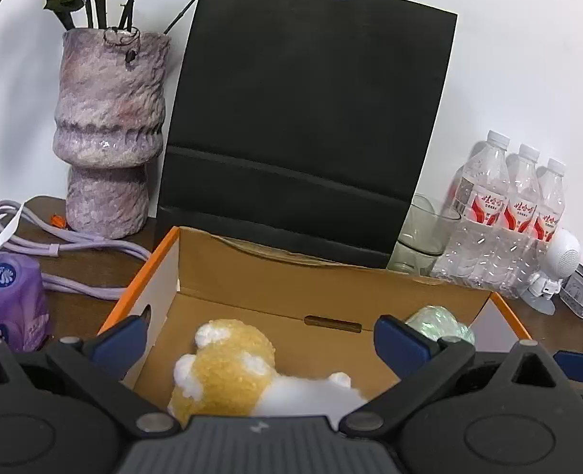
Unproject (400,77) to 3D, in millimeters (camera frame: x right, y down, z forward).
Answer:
(107, -152, 308)

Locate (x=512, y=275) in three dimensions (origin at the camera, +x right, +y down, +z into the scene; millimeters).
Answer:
(359, 62, 494)

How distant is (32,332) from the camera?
0.205m

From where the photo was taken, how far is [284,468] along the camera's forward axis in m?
0.048

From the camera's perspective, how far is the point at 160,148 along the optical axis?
1.262ft

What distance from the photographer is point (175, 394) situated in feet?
0.586

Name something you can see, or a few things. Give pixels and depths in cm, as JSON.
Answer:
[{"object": "plush toy", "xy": [224, 369], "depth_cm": 18.1}]

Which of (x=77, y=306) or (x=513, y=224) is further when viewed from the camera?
(x=513, y=224)

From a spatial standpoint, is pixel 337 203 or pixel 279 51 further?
pixel 337 203

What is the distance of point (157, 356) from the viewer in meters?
0.256

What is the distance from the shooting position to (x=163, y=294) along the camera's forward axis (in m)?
0.282

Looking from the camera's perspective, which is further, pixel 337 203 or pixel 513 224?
pixel 513 224

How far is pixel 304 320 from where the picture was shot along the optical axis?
13.44 inches

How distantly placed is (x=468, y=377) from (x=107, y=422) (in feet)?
0.290

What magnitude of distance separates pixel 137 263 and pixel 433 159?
400mm

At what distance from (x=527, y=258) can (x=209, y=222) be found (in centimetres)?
47.6

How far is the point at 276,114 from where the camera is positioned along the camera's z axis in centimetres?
32.8

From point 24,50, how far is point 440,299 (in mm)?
651
